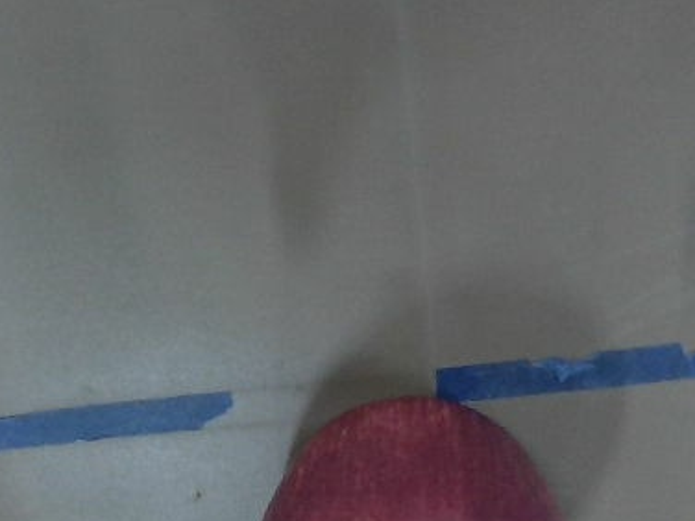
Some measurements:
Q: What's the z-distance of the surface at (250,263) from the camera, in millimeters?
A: 202 mm
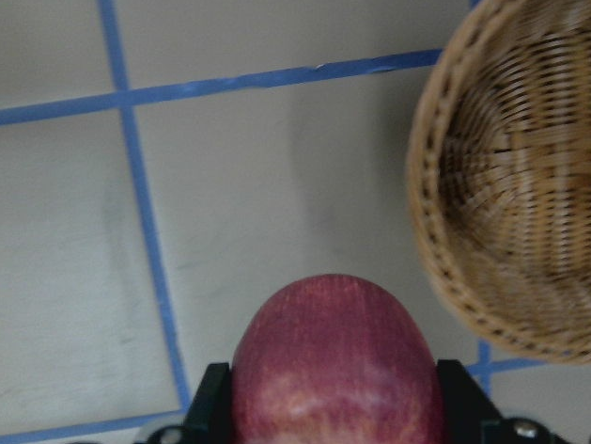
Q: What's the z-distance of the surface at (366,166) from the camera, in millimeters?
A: 302 mm
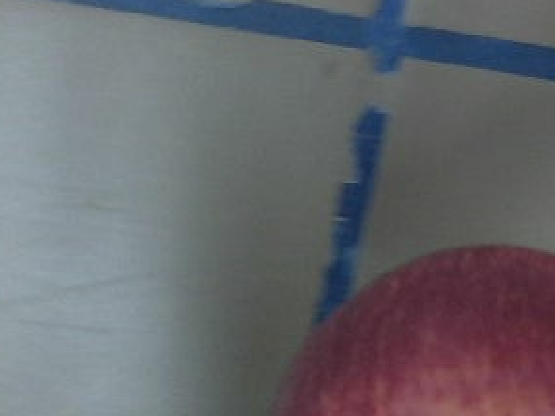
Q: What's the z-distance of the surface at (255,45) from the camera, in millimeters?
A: 270 mm
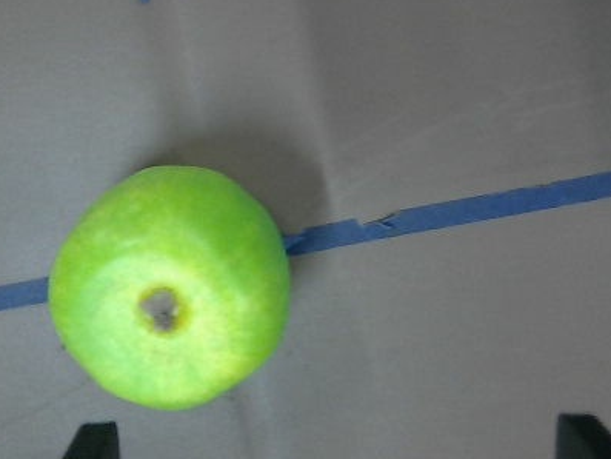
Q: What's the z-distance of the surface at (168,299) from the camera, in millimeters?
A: 214 mm
